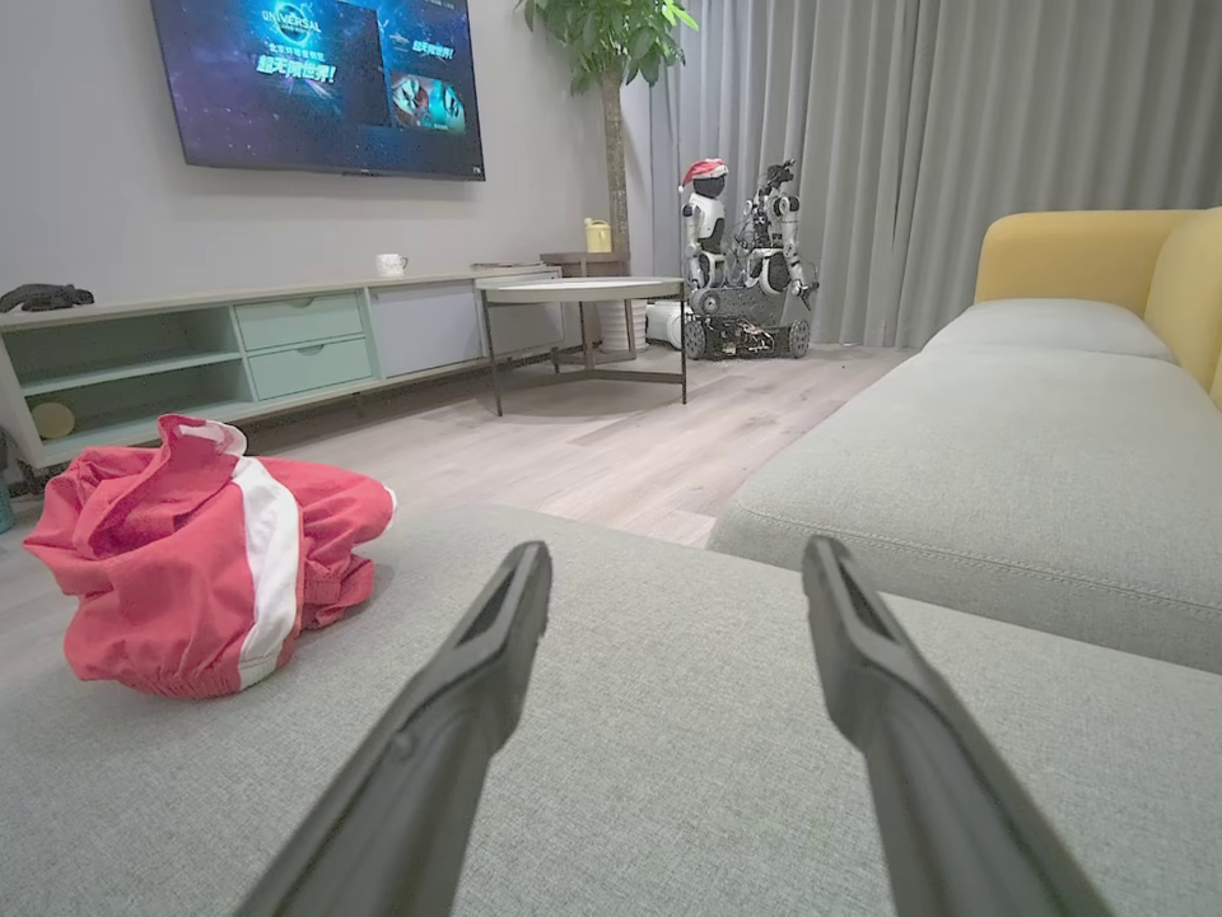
**Question:** Tell me the width of the garment at [194, 536] in the real world. Give it in meters.
**Answer:** Side to side, the width of the garment at [194, 536] is about 0.19m.

**Question:** Estimate the camera's range to the garment at [194, 536]. Give it in meters.
**Answer:** The garment at [194, 536] sits 0.34m from the camera.

**Question:** Roughly how far is the garment at [194, 536] from the green plant at [619, 33] in the actual scene in meters?
**Answer:** The straight-line distance between the garment at [194, 536] and the green plant at [619, 33] is 3.51m.

**Question:** From this vantage point, how far off is the green plant at [619, 33] in meters?
**Answer:** Measured from the camera, the green plant at [619, 33] is 2.98m away.

